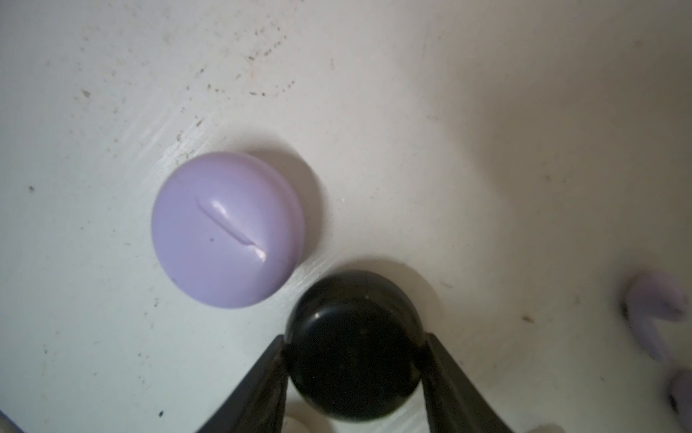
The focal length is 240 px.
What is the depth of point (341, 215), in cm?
9.1
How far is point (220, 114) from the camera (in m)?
0.088
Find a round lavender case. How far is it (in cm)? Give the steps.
Position in the image: (227, 217)
Endpoints: (169, 177), (285, 280)
Size in the image = √((285 - 169)² + (280 - 177)²) = 155 px
Real size ≈ 4.6 cm
Distance = focal length × real size / size in the image = 240 × 4.6 / 155 = 7.1 cm
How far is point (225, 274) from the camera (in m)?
0.076
